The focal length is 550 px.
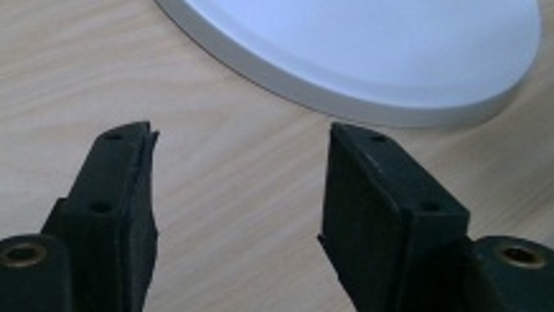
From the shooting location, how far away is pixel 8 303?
0.06m

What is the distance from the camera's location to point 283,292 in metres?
0.17

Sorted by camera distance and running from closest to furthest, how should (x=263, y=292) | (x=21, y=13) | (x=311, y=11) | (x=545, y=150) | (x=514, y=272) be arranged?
(x=514, y=272)
(x=263, y=292)
(x=21, y=13)
(x=311, y=11)
(x=545, y=150)

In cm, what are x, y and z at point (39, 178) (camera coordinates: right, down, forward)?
(-7.2, 0.7, 15.9)

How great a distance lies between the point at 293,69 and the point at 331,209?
0.10 metres

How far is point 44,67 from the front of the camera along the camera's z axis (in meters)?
0.18

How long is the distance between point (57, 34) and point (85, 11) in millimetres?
17

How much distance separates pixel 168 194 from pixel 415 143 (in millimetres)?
105

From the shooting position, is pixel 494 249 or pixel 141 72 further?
pixel 141 72

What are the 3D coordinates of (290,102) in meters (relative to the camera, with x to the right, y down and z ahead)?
(0.005, -0.020, 0.215)

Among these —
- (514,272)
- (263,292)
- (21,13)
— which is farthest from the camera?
(21,13)

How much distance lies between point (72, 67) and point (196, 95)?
1.78 inches

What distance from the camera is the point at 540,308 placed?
6.8cm

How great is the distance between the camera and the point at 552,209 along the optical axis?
23.4cm

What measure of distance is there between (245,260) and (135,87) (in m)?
0.07

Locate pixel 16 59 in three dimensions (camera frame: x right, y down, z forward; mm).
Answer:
(-90, -33, 180)

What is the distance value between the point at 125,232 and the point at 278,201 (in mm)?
112

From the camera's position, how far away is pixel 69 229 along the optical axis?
0.246 ft

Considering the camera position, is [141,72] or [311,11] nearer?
[141,72]

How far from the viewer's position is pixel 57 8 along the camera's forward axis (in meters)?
0.20

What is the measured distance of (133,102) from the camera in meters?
0.19

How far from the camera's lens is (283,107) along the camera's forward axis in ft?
0.70

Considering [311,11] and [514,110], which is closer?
[311,11]
